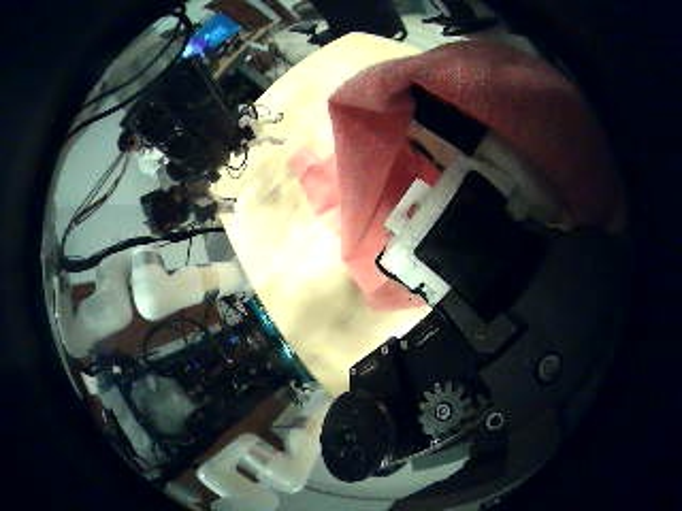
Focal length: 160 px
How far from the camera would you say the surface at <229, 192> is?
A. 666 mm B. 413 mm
B.

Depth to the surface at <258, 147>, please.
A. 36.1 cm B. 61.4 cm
A.

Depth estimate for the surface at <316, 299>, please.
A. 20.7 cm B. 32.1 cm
B.

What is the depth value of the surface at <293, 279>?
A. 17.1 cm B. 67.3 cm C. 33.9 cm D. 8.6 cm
C.

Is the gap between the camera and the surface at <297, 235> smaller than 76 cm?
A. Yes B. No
A.

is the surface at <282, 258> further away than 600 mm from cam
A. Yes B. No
B.

